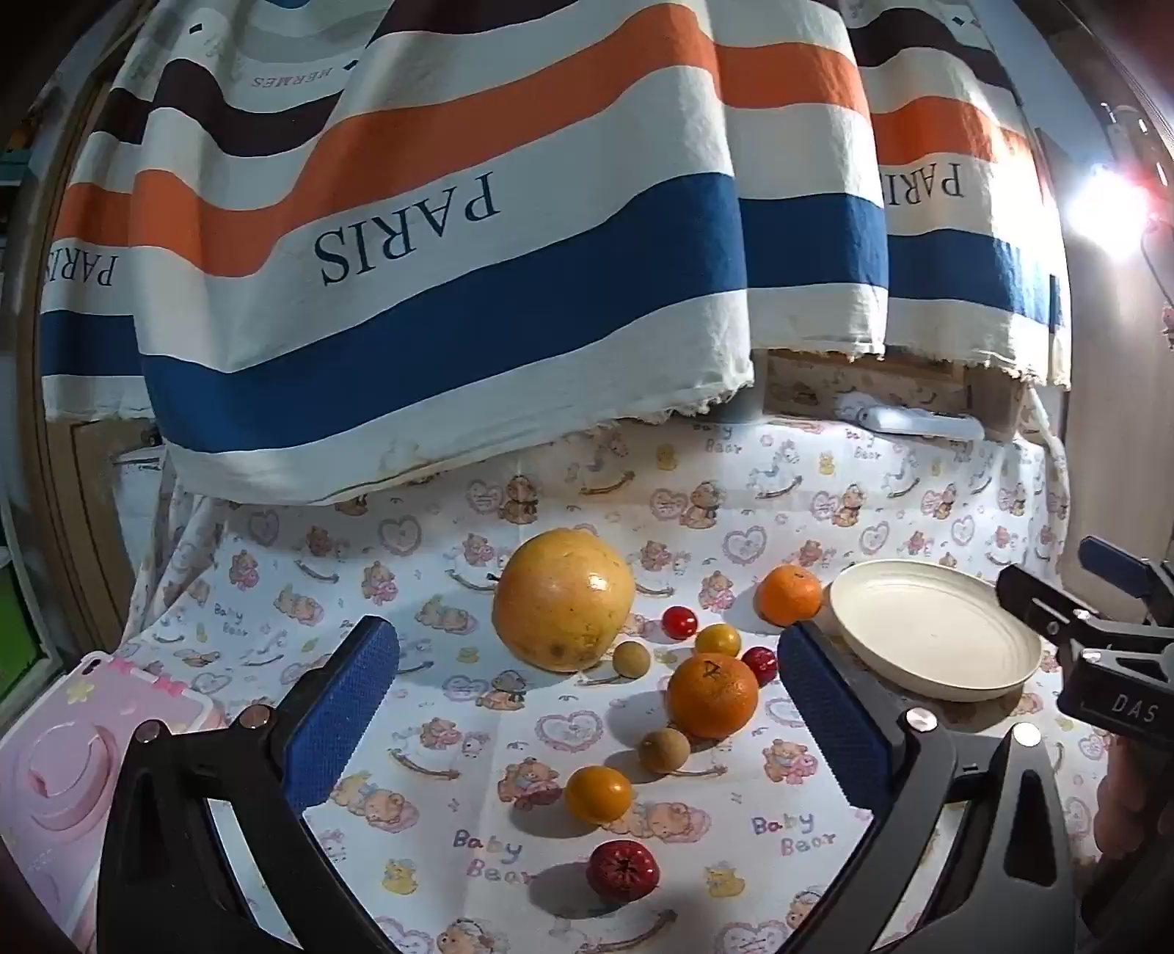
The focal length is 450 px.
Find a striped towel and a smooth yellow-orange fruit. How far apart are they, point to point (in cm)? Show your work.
Striped towel: at (360, 243), depth ~ 22.4 cm
Smooth yellow-orange fruit: at (564, 594), depth ~ 23.2 cm
Difference in the image plane ~ 24.5 cm
Depth difference = 23.2 - 22.4 = 0.8 cm
Straight-line distance = sqrt(difference in the image plane**2 + depth difference**2) = sqrt(24.5**2 + 0.8**2) = 24.5 cm
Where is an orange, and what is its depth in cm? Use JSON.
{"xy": [711, 697], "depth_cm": 20.1}
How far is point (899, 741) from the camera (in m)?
0.05
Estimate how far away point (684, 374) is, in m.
0.20
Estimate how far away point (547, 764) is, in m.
0.19
